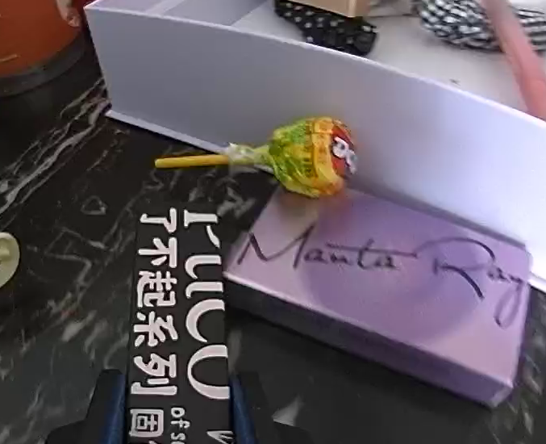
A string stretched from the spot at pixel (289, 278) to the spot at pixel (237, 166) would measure 71 mm.
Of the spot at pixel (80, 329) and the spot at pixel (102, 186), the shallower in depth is the spot at pixel (80, 329).
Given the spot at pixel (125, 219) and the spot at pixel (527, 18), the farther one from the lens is the spot at pixel (527, 18).
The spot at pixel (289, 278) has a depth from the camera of 140 mm.
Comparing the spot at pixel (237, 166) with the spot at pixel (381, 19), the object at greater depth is the spot at pixel (381, 19).
